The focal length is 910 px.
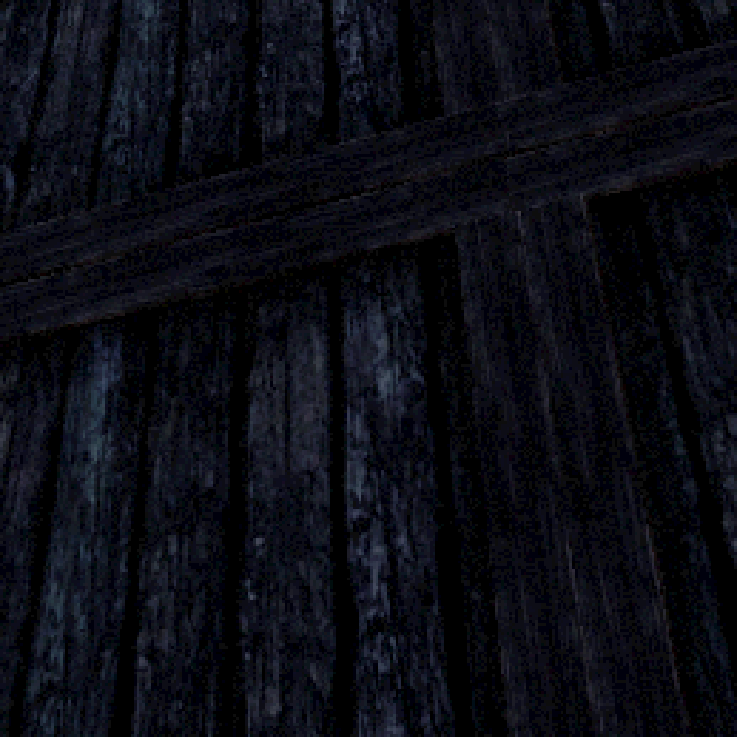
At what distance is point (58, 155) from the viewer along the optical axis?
8.88 ft

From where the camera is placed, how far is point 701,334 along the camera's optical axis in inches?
70.0

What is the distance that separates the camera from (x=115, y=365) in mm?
2347

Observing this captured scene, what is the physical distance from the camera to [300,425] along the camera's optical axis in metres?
2.09

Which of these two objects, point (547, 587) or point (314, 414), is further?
point (314, 414)

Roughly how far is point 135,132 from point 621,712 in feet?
6.33

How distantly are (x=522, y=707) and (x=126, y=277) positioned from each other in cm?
138

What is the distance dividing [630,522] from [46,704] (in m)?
1.21

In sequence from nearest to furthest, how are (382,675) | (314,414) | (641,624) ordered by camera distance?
(641,624) < (382,675) < (314,414)

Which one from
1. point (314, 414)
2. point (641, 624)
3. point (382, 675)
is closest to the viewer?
point (641, 624)

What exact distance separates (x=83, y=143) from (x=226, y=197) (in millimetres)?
575

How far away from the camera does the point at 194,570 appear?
2066mm

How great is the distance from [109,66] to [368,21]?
829 millimetres

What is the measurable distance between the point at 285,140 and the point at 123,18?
2.72 ft

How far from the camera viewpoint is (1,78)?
2935mm

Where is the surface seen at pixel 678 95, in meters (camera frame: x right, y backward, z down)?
(0.72, -1.95, -0.63)

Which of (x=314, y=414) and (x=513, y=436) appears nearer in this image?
(x=513, y=436)

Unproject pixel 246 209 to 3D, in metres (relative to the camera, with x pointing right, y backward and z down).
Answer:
(-0.29, -2.32, -0.41)

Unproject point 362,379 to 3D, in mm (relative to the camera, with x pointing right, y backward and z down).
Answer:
(4, -2063, 13)

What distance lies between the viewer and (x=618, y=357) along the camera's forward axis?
1.82 m

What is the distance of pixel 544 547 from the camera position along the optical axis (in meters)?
1.74

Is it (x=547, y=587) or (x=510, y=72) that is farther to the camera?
(x=510, y=72)

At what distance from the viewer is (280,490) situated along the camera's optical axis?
2.05m
